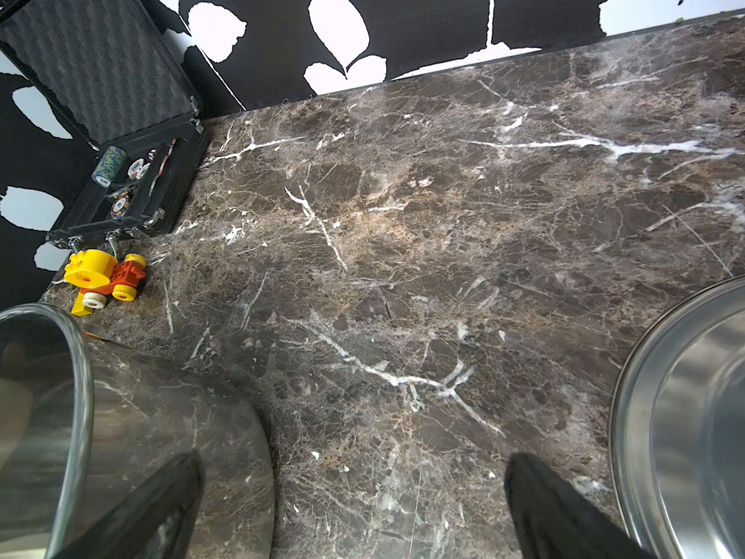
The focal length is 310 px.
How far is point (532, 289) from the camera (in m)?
0.26
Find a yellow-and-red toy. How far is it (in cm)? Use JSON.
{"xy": [94, 272], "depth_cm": 41.8}
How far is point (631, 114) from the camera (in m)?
0.29
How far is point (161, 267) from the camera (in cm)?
46.1
